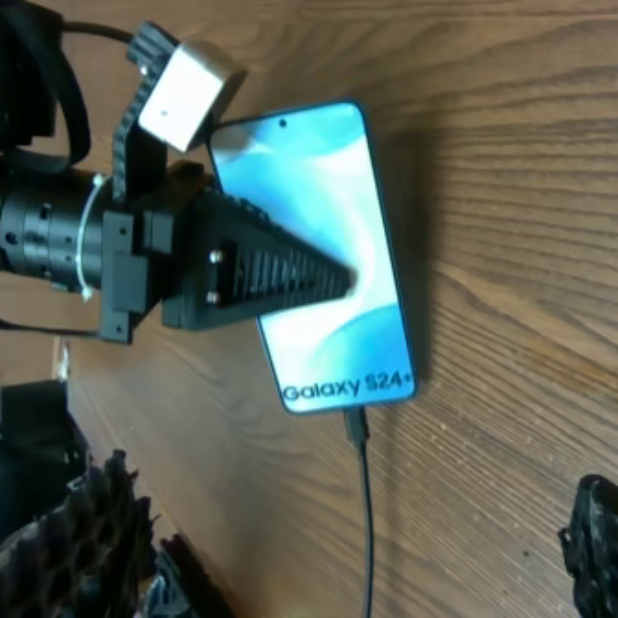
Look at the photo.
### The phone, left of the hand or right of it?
left

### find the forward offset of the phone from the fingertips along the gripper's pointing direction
7.9 inches

